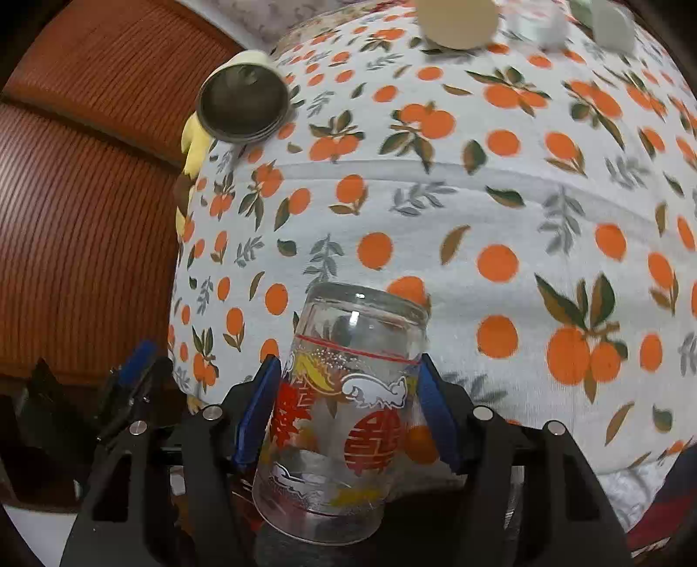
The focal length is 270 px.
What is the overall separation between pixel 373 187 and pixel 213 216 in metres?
0.182

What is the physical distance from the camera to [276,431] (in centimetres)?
9.2

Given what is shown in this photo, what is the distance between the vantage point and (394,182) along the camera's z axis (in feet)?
0.492

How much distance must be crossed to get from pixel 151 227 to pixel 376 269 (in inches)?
30.98

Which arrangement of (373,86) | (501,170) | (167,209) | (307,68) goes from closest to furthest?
(501,170) < (373,86) < (307,68) < (167,209)

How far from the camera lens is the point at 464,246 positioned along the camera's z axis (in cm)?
12.4

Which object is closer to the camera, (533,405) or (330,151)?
(533,405)

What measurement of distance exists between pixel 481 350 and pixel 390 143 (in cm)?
13.8

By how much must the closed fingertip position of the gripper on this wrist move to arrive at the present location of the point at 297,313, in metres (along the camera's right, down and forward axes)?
(-0.033, -0.024, 0.040)

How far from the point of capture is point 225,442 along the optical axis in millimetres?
64

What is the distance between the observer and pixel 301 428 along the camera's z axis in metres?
0.087

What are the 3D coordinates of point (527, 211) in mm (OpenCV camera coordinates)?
(92, -42, 109)

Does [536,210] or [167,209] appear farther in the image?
[167,209]

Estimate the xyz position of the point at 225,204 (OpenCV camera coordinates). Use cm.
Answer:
(-12.3, -9.1, 24.1)

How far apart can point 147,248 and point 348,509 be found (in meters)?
0.820

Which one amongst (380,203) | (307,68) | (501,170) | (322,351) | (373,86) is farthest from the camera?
(307,68)

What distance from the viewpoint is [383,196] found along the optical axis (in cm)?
15.2

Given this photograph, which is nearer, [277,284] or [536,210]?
[536,210]

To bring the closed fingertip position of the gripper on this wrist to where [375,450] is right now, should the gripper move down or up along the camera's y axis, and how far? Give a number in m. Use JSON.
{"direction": "down", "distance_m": 0.021}

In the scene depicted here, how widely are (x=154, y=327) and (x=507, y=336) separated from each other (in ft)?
2.703

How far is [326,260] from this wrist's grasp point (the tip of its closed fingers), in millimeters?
69

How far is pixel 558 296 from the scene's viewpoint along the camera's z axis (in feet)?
0.316

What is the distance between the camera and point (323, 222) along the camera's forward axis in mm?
171

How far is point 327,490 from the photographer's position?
3.12 inches

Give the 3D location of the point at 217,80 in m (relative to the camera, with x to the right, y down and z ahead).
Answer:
(-0.121, -0.200, 0.168)

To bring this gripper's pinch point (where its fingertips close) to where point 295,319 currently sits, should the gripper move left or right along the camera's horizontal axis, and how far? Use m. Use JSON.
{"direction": "left", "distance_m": 0.034}

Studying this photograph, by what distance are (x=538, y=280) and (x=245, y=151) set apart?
286 millimetres
